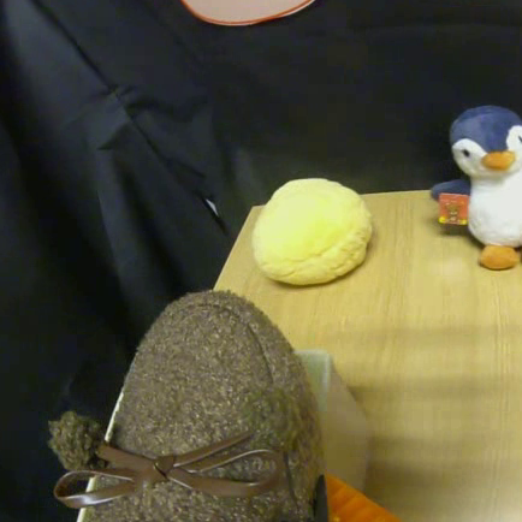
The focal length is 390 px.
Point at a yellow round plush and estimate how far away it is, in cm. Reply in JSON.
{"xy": [313, 231], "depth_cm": 48.3}
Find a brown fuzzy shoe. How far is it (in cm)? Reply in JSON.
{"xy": [206, 469], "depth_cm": 11.9}
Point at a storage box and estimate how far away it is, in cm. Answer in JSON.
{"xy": [344, 427], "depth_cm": 30.2}
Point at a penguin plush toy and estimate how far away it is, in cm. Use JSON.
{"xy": [510, 181], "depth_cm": 39.3}
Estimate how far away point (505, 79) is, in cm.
44.7
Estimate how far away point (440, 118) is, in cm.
57.0
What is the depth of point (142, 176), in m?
0.807
